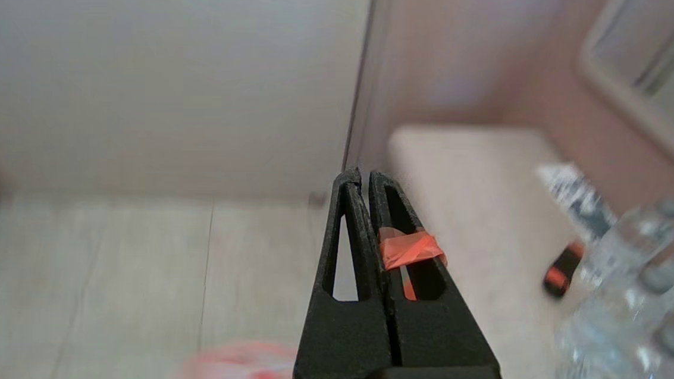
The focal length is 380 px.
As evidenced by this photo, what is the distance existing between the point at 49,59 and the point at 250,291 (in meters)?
0.718

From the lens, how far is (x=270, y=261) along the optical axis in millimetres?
1099

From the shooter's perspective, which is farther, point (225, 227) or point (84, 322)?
point (225, 227)

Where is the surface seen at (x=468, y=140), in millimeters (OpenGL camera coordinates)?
(357, 134, -1038)

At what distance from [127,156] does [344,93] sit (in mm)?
606

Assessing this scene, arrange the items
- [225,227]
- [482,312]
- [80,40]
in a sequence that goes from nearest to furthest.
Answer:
[482,312]
[80,40]
[225,227]

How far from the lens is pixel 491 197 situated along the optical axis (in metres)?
0.866

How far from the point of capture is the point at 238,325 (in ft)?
3.116

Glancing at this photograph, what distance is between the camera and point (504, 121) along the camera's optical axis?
113.1 cm

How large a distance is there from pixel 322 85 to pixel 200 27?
0.305m

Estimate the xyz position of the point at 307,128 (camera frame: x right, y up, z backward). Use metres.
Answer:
(-0.079, 0.163, -1.033)

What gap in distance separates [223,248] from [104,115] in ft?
1.518

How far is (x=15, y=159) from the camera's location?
3.250 ft

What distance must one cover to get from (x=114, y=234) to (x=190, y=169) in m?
0.296

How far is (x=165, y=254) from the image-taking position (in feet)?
3.492

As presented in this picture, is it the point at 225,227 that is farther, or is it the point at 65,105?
the point at 225,227

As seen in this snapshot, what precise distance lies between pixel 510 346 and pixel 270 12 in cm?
80.0

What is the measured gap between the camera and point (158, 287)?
995mm

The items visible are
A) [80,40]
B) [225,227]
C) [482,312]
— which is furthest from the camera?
[225,227]

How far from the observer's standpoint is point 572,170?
3.413ft

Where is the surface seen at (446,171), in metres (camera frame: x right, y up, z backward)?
(0.259, 0.043, -0.904)

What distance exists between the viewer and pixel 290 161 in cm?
109.5
